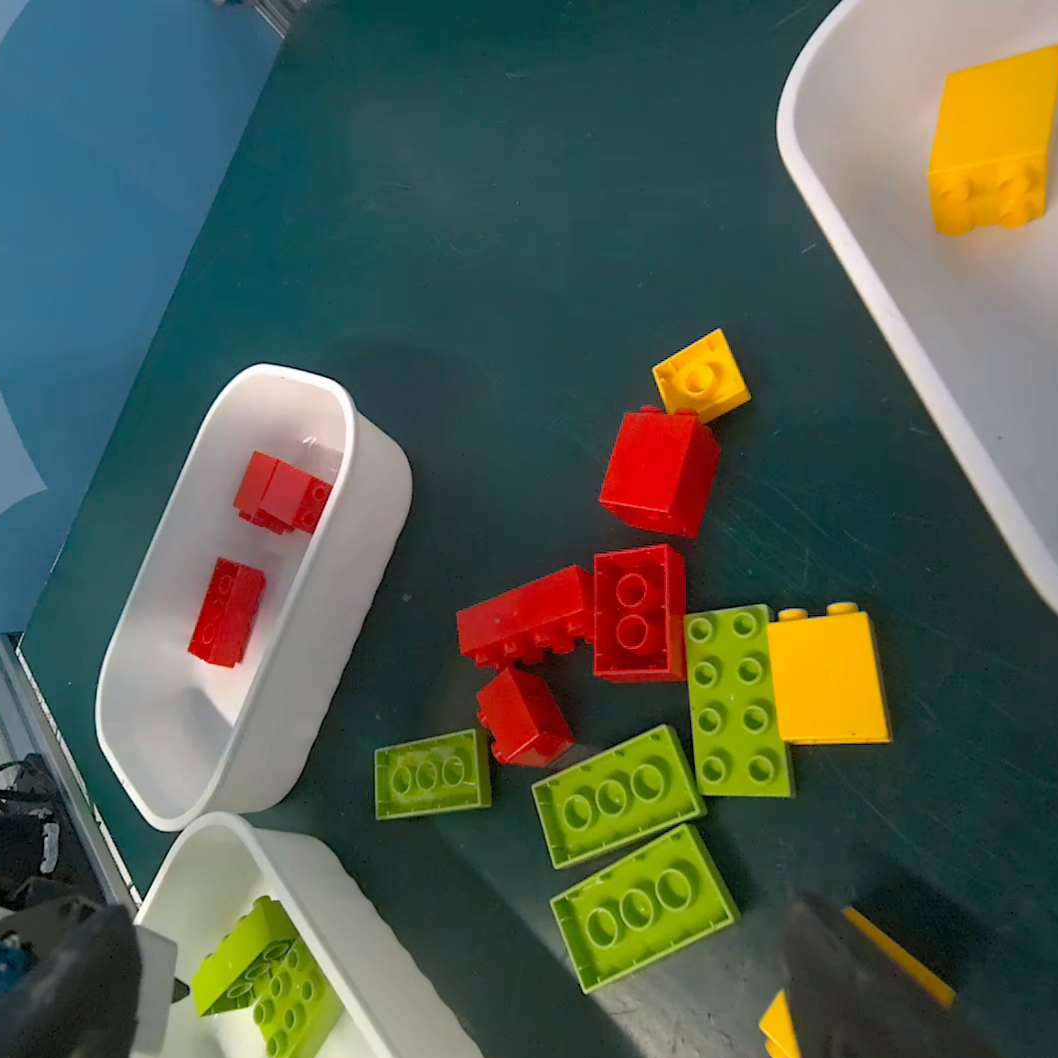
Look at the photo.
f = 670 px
Operator: Numbering them 1 and 2 from the left in this photo, which gets number 1, the yellow lego located at (1003, 97) or the lime green lego located at (656, 902)?
Robot: the lime green lego
Operator: With the camera held level facing south, which way from centre lies the yellow lego located at (1003, 97), west or east?
Robot: west
Operator: If the robot must leave behind whichever item appears nearer the bottom of the photo, which of the lime oblong brick located at (616, 797) or the yellow lego located at (1003, 97) does it take?
Robot: the yellow lego
